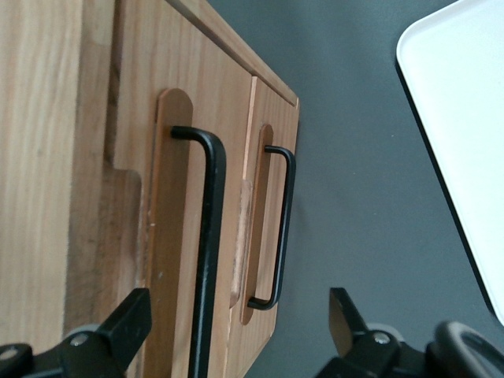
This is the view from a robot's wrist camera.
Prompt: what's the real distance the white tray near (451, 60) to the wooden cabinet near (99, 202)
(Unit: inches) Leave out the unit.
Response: 15.9

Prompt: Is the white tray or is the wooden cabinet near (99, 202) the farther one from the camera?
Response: white tray

